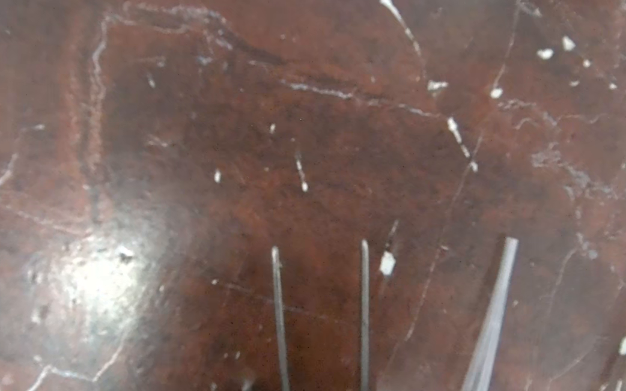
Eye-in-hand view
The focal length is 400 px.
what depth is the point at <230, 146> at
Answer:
3.4 in
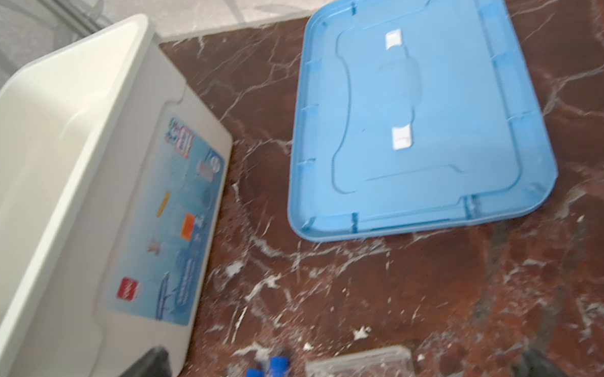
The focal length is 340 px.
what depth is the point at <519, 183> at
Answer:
10.8 in
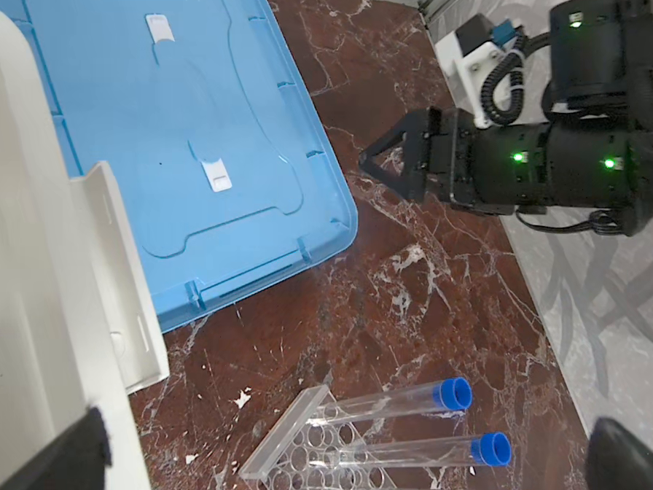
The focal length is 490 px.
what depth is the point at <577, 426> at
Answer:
23.7 in
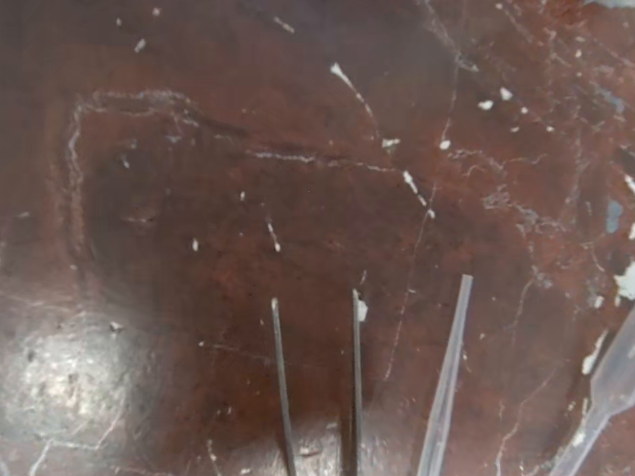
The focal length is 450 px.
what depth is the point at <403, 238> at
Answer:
4.6 in
